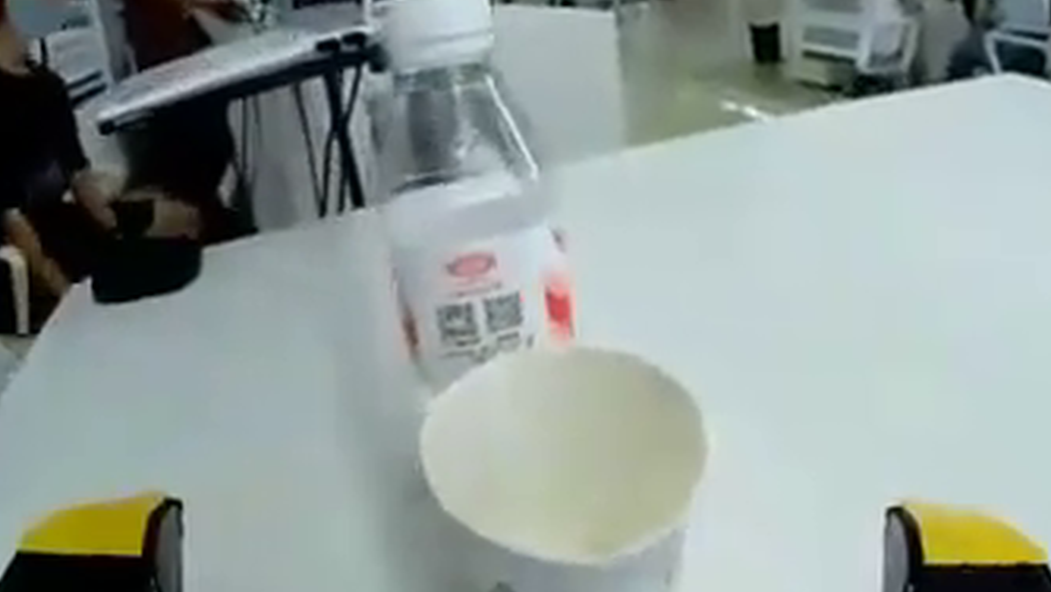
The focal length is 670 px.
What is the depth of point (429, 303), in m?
0.19
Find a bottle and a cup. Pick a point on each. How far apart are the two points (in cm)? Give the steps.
Bottle: at (476, 247), depth: about 18.3 cm
Cup: at (561, 458), depth: about 14.9 cm
Gap in the image plane: about 5.3 cm
Depth gap = 18.3 - 14.9 = 3.4 cm
Total distance = sqrt(gap in the image plane^2 + depth gap^2) = sqrt(5.3^2 + 3.4^2) = 6.3 cm
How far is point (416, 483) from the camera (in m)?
0.25
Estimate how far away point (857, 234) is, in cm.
39.4
